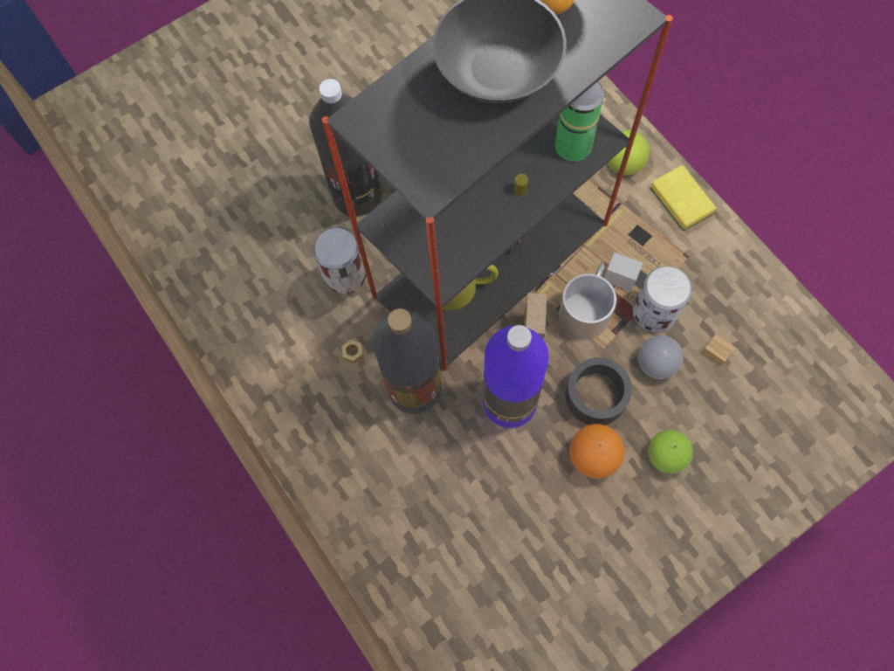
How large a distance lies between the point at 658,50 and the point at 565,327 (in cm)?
50.0

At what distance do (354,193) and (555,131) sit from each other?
36.9 cm

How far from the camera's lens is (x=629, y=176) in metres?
1.545

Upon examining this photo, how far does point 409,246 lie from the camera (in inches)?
47.79

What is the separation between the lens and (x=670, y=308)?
4.403ft

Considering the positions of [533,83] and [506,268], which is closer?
[533,83]

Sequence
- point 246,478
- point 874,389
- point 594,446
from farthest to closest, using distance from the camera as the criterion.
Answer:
point 246,478 → point 874,389 → point 594,446

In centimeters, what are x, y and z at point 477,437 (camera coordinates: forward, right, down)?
(139.2, 4.9, 16.2)

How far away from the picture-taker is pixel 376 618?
1303 millimetres

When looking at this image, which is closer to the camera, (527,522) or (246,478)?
(527,522)

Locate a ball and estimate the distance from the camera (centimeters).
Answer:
[660,356], 135.9 centimeters

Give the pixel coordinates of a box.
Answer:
(535, 313)

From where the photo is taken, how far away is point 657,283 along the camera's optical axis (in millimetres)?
1353

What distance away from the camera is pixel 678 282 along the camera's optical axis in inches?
53.26

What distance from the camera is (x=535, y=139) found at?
49.87 inches

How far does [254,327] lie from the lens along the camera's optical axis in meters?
1.467

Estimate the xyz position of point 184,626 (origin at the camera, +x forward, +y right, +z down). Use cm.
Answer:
(191.6, -57.6, 63.7)

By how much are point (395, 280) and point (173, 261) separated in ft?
1.283

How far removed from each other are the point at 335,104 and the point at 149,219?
1.553 feet
